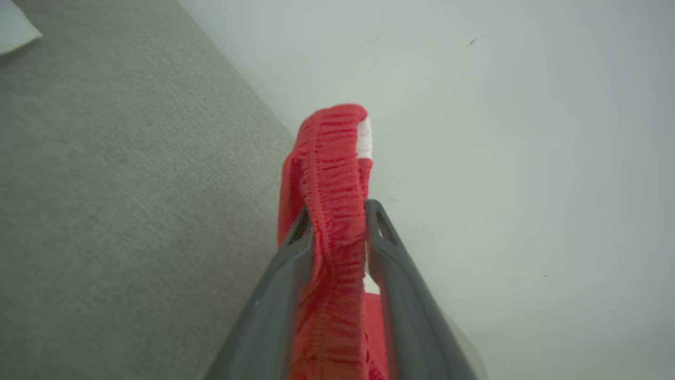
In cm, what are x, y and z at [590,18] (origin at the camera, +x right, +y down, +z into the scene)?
(35.3, -25.6, 33.0)

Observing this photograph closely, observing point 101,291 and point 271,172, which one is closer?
point 101,291

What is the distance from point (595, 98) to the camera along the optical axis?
38.1 cm

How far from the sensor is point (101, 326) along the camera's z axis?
105 millimetres

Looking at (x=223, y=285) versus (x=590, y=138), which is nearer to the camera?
(x=223, y=285)

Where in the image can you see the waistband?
[335, 152]

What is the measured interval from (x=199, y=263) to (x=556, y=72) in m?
0.525

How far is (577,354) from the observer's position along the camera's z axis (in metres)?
0.730

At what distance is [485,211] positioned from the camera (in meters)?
0.514

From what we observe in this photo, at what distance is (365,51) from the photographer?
0.389 m

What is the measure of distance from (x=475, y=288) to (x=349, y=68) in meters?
0.591

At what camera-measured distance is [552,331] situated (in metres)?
0.684

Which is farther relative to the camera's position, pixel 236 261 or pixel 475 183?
pixel 475 183

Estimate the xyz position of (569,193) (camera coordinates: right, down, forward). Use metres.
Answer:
(0.437, -0.013, 0.468)

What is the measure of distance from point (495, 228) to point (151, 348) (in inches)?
23.27

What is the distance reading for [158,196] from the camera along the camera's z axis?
0.149 meters

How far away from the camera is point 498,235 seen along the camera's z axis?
0.541 metres

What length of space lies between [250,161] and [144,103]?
0.088 metres
